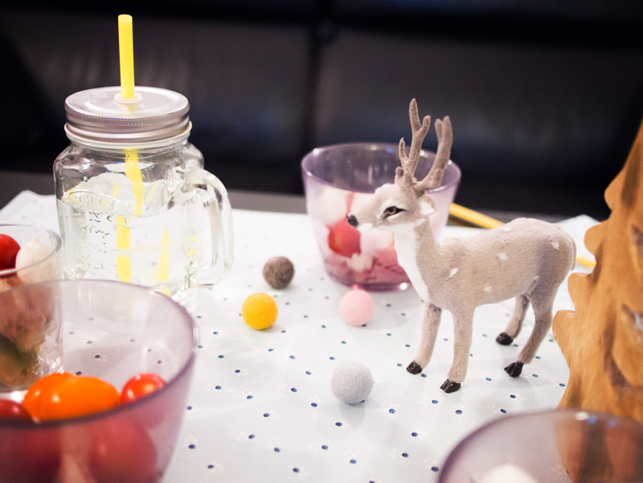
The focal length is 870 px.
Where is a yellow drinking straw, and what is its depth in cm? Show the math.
Position in the image: (129, 153)
Endpoints: (127, 15), (127, 281)
Span in pixels = 281 - 15 = 266 px
Physical span ≈ 16.7 cm
Depth = focal length * physical span / span in pixels = 870 * 16.7 / 266 = 54.6 cm
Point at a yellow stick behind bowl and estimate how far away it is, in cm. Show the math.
Position in the image: (493, 224)
Endpoints: (450, 208), (595, 264)
Span in pixels = sqrt((595 - 450)^2 + (264 - 208)^2) = 155 px
Physical span ≈ 13.0 cm
Depth = focal length * physical span / span in pixels = 870 * 13.0 / 155 = 73.0 cm
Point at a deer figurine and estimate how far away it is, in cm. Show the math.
Position in the image: (465, 258)
Endpoints: (395, 171), (538, 345)
Span in pixels = sqrt((538 - 395)^2 + (345 - 171)^2) = 225 px
Physical span ≈ 12.9 cm
Depth = focal length * physical span / span in pixels = 870 * 12.9 / 225 = 49.9 cm
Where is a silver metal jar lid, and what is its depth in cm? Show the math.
Position in the image: (126, 115)
Endpoints: (67, 115), (187, 115)
Span in pixels = 187 - 67 = 120 px
Physical span ≈ 7.4 cm
Depth = focal length * physical span / span in pixels = 870 * 7.4 / 120 = 53.6 cm
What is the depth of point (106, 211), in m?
0.55
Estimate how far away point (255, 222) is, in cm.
71.6
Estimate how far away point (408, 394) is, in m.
0.52
